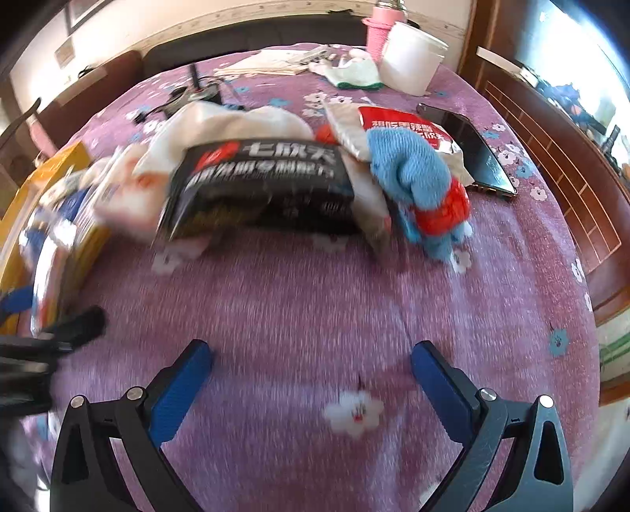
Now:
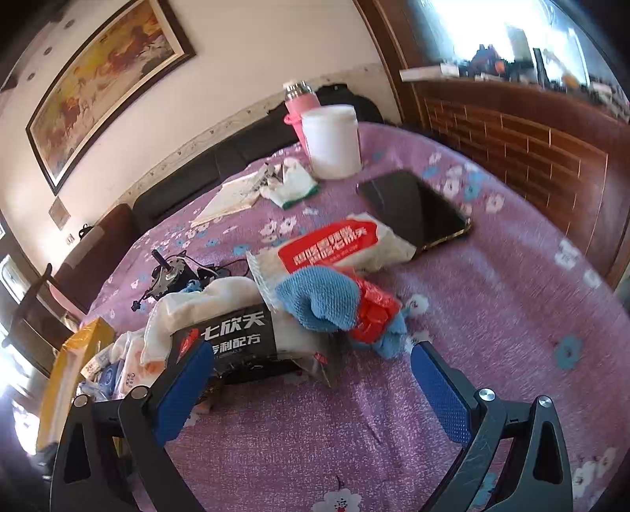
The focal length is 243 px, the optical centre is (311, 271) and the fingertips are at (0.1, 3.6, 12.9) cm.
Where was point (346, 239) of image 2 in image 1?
[426, 134]
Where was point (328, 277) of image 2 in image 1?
[428, 150]
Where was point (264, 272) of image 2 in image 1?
[337, 118]
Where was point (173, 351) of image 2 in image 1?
[184, 166]
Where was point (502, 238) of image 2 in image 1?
[538, 222]
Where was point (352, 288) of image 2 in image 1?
[446, 174]
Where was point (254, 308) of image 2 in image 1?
[318, 145]
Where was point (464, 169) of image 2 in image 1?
[522, 152]
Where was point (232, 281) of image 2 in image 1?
[287, 115]
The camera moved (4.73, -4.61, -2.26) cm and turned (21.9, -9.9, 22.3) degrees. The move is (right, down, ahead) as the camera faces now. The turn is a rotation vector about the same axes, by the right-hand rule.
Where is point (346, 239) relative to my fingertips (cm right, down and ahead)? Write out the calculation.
In image 1: (426, 134)
Lens distortion: too large to triangulate
Depth ≈ 17.8 cm
Right of the camera = (x - centre x) × depth / focal length = (346 - 311) × 17.8 / 243 = 2.6 cm
Down from the camera = (y - centre y) × depth / focal length = (239 - 271) × 17.8 / 243 = -2.3 cm
Offset = (right, down, depth) - fingertips = (2.6, -2.3, 17.8) - (0.1, 3.6, 12.9) = (2.5, -5.9, 4.9) cm
Between the fingers? no
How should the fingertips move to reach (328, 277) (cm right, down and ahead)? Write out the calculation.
In image 1: (428, 150)
Lens distortion: noticeable, but triangulation still works here
Corrected for the turn = (428, 150) rotated by (-21.9, 9.9, -22.3) degrees = (427, 205)
Parallax in x = 427 - 328 = 99 px
Pixels from centre = 427 - 311 = 116 px
Depth = (focal length × move right - pixels from centre × move ahead) / parallax = (243 × 4.73 - 116 × (-2.26)) / 99 = (1149.39 - (-262.16)) / 99 = 1411.55 / 99 = 14.3 cm
Right of the camera = (x - centre x) × depth / focal length = (328 - 311) × 14.3 / 243 = 1.0 cm
Down from the camera = (y - centre y) × depth / focal length = (277 - 271) × 14.3 / 243 = 0.4 cm
Offset = (right, down, depth) - fingertips = (1.0, 0.4, 14.3) - (0.1, 3.6, 12.9) = (0.9, -3.2, 1.4) cm
Between the fingers? no
